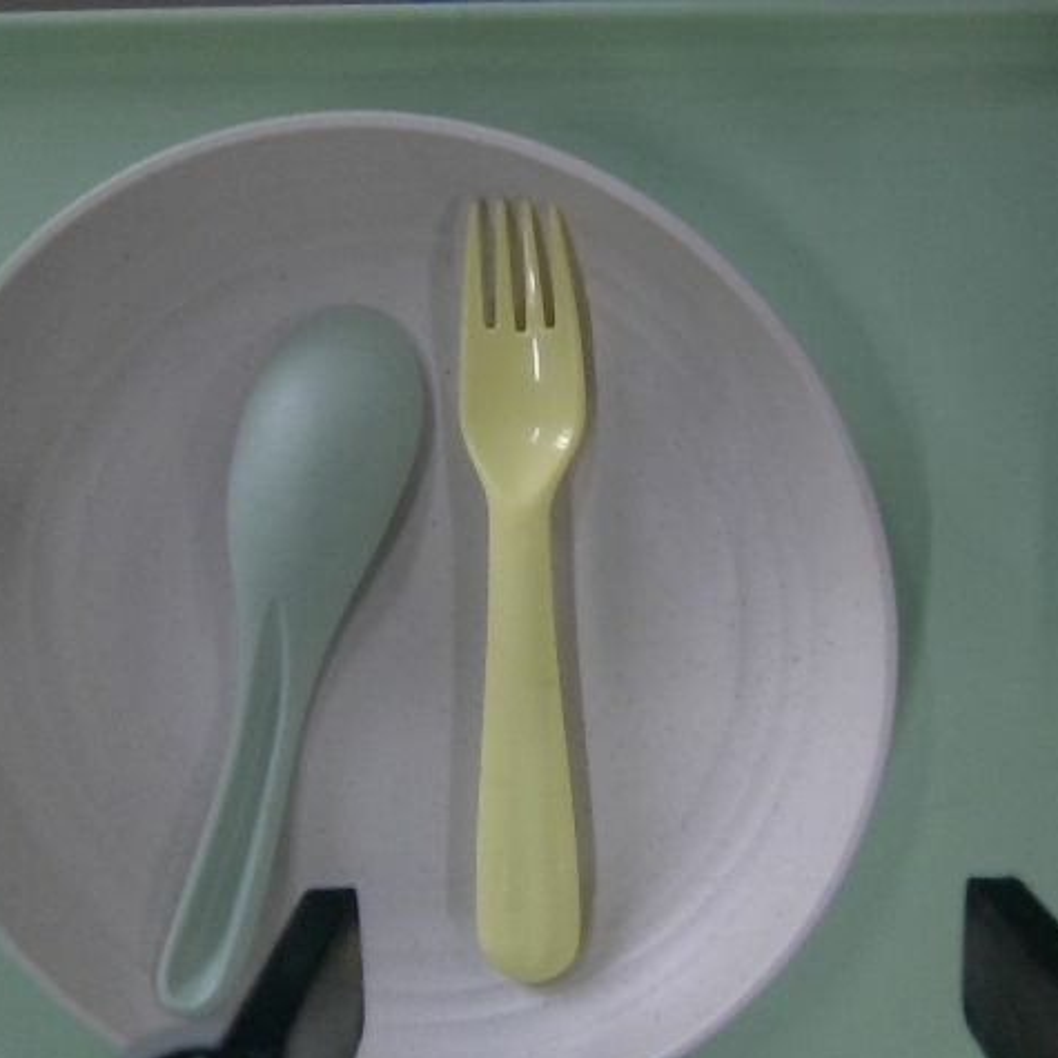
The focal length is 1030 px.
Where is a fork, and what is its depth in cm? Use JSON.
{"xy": [529, 669], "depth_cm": 21.3}
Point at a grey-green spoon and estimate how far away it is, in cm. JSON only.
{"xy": [297, 602], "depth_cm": 21.3}
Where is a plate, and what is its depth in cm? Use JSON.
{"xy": [753, 669], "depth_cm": 21.8}
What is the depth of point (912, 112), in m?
0.20
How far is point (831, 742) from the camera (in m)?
0.20
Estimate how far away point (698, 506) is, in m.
0.21
